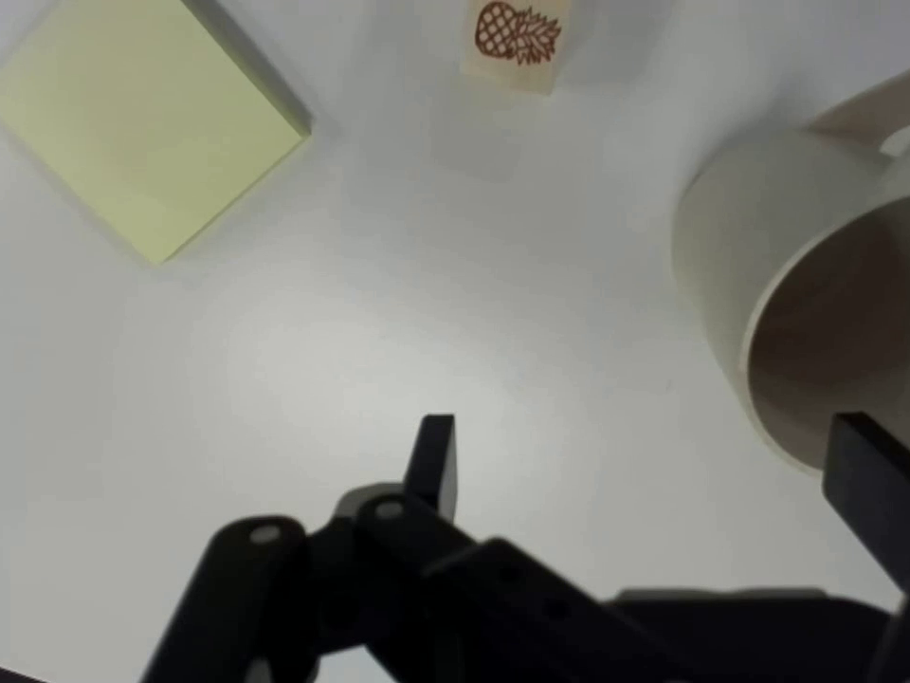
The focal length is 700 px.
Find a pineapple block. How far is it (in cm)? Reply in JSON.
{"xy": [517, 29], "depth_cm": 20.6}
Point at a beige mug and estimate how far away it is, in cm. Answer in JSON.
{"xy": [879, 271], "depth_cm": 24.5}
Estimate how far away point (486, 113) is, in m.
0.248
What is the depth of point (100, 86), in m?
0.235
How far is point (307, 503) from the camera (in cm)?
32.8
